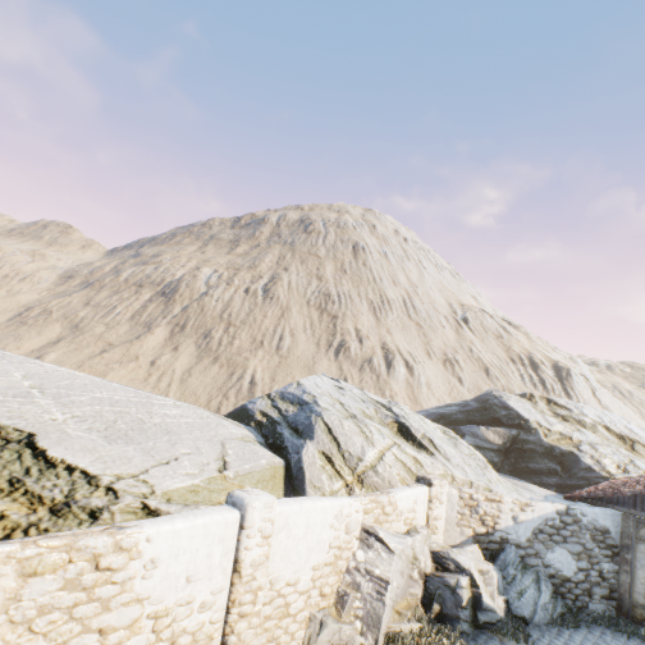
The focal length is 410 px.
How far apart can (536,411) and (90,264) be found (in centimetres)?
7607

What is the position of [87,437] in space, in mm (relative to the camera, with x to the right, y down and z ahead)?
(-5177, 2557, 8926)

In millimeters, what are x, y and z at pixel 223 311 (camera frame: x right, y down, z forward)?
(-12658, -1193, 52722)

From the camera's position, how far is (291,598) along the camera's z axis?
24.4 feet

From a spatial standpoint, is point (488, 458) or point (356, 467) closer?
point (356, 467)

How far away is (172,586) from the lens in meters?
5.80

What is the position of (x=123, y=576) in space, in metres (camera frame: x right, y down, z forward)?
(-2.69, 3.45, 5.34)

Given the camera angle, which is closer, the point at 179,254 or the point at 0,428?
the point at 0,428

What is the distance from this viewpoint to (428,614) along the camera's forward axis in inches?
365

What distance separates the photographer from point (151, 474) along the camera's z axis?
28.3ft

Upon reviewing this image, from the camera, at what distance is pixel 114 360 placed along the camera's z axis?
42.3 m

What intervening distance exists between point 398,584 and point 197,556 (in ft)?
17.4

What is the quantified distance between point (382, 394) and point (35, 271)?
62.6m

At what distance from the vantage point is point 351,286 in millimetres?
61858

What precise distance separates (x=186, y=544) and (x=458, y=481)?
9.43m

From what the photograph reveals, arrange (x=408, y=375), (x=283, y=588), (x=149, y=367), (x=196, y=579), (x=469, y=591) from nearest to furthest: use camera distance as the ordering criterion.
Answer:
(x=196, y=579) < (x=283, y=588) < (x=469, y=591) < (x=149, y=367) < (x=408, y=375)

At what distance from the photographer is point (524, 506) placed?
1145 centimetres

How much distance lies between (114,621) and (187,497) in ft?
11.3

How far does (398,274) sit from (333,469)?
60690 mm

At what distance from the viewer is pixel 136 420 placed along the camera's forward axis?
34.1 ft

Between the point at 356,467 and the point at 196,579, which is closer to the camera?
the point at 196,579

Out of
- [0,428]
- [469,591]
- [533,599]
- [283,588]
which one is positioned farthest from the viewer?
[533,599]

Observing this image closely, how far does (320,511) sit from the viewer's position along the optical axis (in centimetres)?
808
